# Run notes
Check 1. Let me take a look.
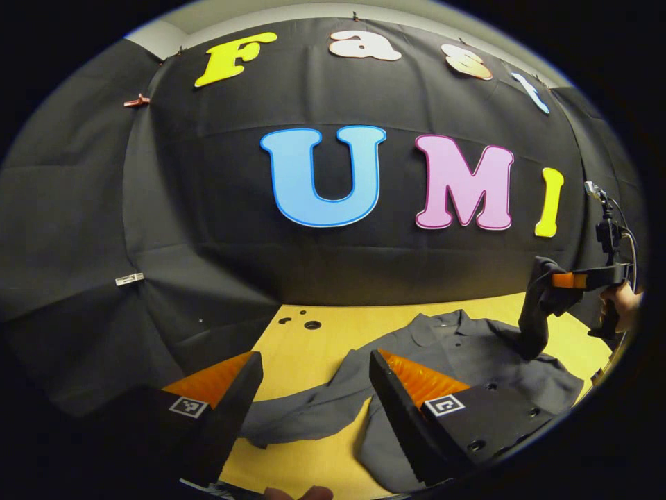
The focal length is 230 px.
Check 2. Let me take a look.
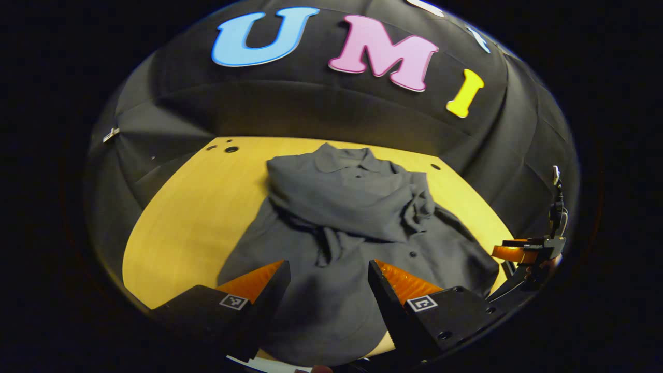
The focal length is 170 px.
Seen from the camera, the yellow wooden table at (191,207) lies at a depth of 26.7 centimeters.
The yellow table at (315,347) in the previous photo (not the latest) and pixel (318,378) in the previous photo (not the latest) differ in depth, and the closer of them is pixel (318,378) in the previous photo (not the latest).
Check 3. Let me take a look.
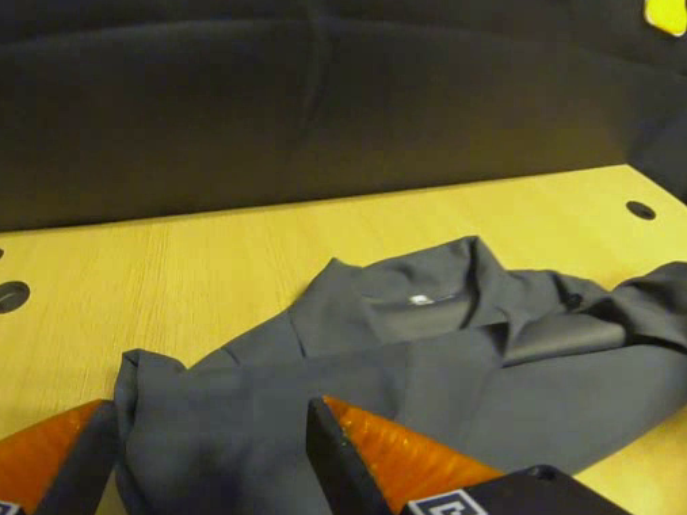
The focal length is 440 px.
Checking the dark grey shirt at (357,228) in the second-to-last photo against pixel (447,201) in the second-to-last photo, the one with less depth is the dark grey shirt at (357,228) in the second-to-last photo.
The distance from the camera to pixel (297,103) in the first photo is 48.2 centimeters.
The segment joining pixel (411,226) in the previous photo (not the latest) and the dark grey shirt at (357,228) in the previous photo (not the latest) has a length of 11.1 centimeters.
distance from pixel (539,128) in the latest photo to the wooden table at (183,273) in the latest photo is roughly 47.7 centimeters
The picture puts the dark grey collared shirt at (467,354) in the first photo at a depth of 43.3 centimeters.
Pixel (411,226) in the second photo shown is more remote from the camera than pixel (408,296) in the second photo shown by 20.0 centimeters.
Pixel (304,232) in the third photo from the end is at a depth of 61.6 centimeters.
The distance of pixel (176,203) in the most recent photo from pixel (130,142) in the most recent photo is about 10.5 centimeters.
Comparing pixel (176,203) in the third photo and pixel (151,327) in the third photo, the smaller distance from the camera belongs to pixel (151,327) in the third photo.
